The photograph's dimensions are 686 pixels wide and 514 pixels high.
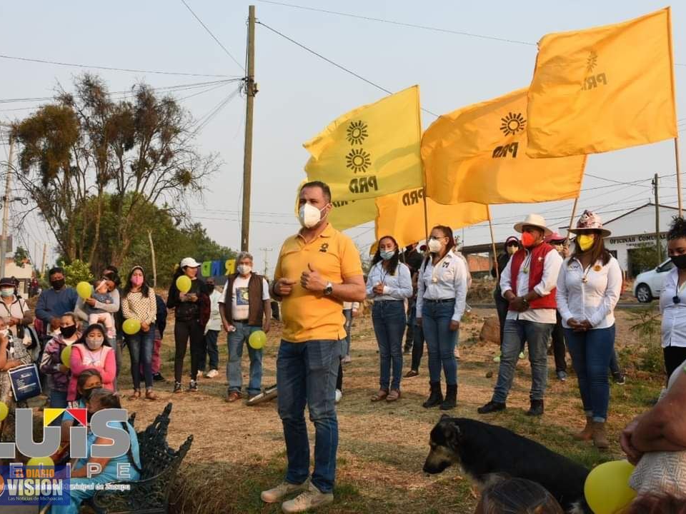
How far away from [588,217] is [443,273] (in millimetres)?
1823

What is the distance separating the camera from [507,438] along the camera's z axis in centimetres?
421

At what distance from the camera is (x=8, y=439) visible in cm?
707

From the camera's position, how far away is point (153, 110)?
2649 cm

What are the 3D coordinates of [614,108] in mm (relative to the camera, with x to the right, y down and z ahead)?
(2972, -1629, 7252)

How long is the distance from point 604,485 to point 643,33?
21.2 ft

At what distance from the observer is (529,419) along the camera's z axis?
6.54m

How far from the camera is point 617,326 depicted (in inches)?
633

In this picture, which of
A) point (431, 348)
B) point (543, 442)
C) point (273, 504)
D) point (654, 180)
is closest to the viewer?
point (273, 504)

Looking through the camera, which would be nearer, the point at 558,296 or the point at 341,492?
the point at 341,492

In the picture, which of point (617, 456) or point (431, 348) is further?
point (431, 348)

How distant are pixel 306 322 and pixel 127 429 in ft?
5.33

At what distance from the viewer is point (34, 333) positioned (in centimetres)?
903

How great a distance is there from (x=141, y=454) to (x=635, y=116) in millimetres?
5903

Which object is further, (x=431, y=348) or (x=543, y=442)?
(x=431, y=348)

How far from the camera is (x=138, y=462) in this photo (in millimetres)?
4759

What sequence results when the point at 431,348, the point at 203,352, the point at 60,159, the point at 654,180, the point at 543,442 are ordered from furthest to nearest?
the point at 654,180 > the point at 60,159 > the point at 203,352 > the point at 431,348 > the point at 543,442

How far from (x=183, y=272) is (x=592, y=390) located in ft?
21.3

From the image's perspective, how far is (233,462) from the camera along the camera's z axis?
18.7 feet

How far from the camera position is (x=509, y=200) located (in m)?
9.11

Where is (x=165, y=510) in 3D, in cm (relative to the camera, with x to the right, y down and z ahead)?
(-121, 173, 454)

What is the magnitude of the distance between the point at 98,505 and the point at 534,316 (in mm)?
4263

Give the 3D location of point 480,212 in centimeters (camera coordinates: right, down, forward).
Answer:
(229, -74, 1106)
